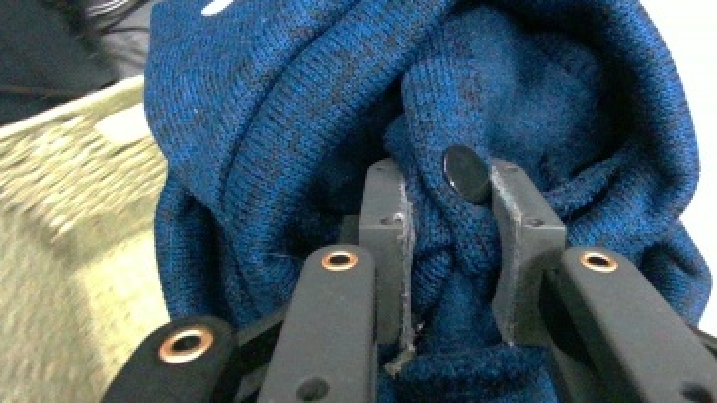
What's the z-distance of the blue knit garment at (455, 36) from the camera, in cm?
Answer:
Close to 9.0 centimetres.
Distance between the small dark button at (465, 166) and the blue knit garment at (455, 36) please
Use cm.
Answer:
Close to 2.8 centimetres.
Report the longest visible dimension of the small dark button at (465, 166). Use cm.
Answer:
1.2 centimetres, roughly.
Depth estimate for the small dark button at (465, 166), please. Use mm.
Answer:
89 millimetres or so.
